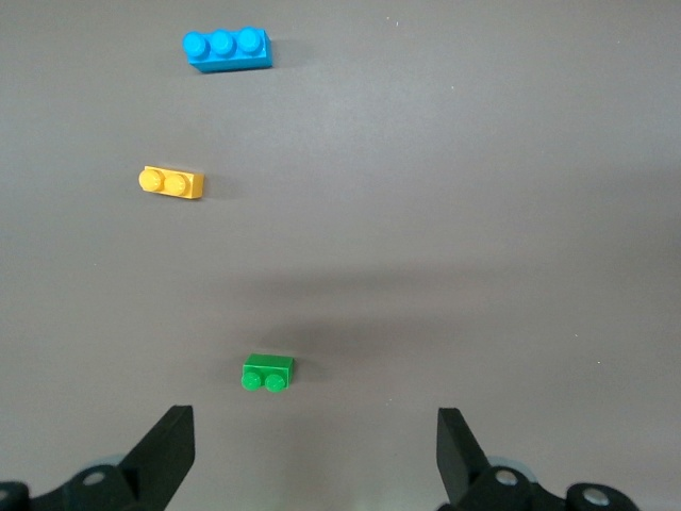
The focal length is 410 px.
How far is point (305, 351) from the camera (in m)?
0.590
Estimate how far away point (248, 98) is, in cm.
52.7
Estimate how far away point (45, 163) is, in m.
0.545
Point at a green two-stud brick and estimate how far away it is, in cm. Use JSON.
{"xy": [270, 372], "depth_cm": 55.4}
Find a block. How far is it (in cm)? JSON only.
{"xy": [220, 50], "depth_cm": 47.0}
